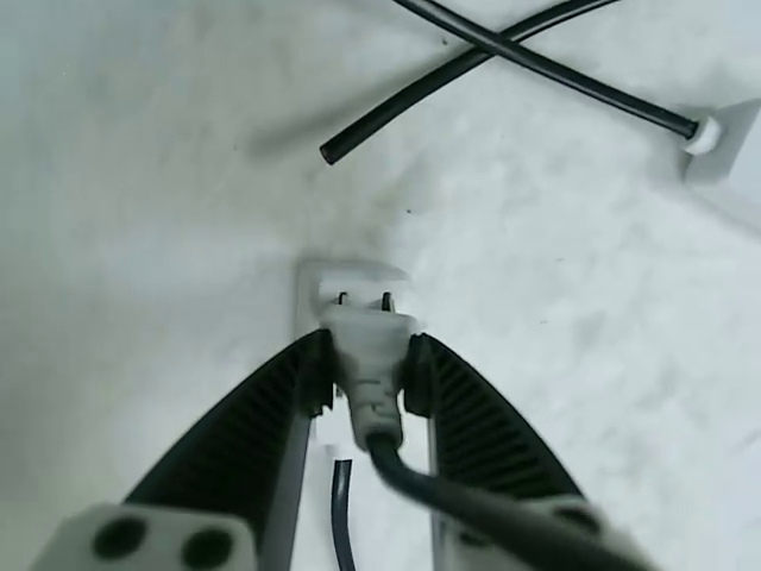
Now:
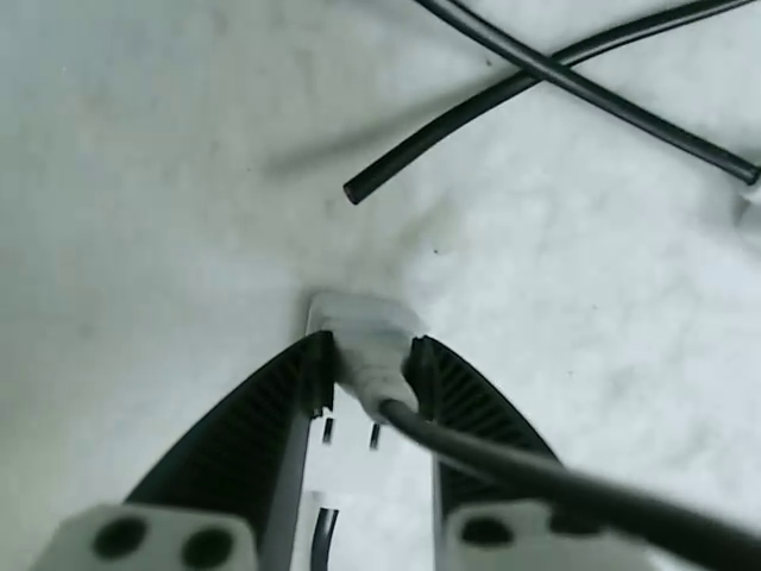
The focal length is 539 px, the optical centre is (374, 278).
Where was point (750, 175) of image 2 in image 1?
[689, 130]
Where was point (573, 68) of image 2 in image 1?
[521, 43]
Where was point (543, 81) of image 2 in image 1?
[496, 56]
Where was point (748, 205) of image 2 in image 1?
[691, 158]
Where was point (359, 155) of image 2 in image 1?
[334, 130]
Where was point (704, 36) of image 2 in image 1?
[636, 6]
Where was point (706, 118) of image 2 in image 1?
[645, 80]
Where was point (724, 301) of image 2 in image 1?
[678, 249]
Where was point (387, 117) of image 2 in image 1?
[357, 94]
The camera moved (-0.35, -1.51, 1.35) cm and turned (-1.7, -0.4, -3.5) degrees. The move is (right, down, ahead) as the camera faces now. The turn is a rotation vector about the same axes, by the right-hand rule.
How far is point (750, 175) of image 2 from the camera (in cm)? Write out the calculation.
Match in image 1: (689, 130)
Lens distortion: small
Without the rotation = (689, 130) rotated by (1.7, 0.4, 3.5) degrees = (706, 132)
Shift in x = 706 − 750 = -44 px
Pixels from centre = 706 − 374 = 332 px
Depth = (focal length × move right − pixels from centre × move ahead) / shift = (539 × (-0.35) − 332 × 1.35) / (-44) = (-188.65 − 448.2) / (-44) = -636.85 / (-44) = 14.5 cm
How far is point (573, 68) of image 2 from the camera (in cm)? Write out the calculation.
Match in image 1: (521, 43)
Lens distortion: small
Without the rotation = (521, 43) rotated by (1.7, 0.4, 3.5) degrees = (542, 33)
Shift in y = 33 − 68 = -35 px
Pixels from centre = 33 − 278 = -245 px
Depth = (focal length × move down − pixels from centre × move ahead) / shift = (539 × (-1.51) − (-245) × 1.35) / (-35) = (-813.89 − (-330.75)) / (-35) = -483.14 / (-35) = 13.8 cm
